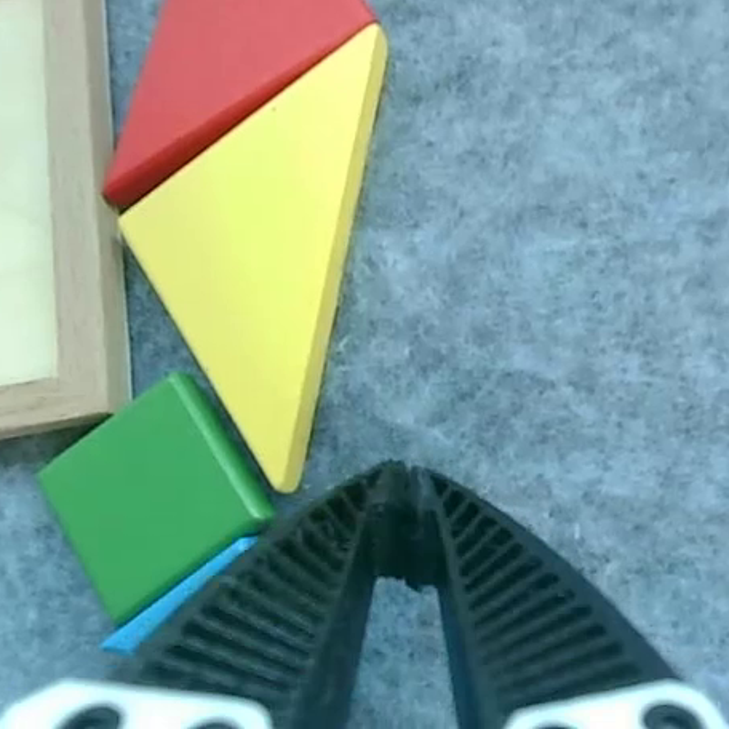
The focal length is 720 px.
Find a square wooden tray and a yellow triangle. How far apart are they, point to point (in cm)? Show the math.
Square wooden tray: pixel (26, 322), depth ~ 15.4 cm
Yellow triangle: pixel (239, 240), depth ~ 14.3 cm
Offset across the image ~ 5.1 cm
Depth offset = 15.4 - 14.3 = 1.1 cm
Straight-line distance = sqrt(offset across the image**2 + depth offset**2) = sqrt(5.1**2 + 1.1**2) = 5.2 cm
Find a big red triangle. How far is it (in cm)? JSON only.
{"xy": [242, 26], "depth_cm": 15.2}
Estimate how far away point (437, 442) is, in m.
0.140
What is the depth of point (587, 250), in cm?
14.2
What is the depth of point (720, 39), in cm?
14.7
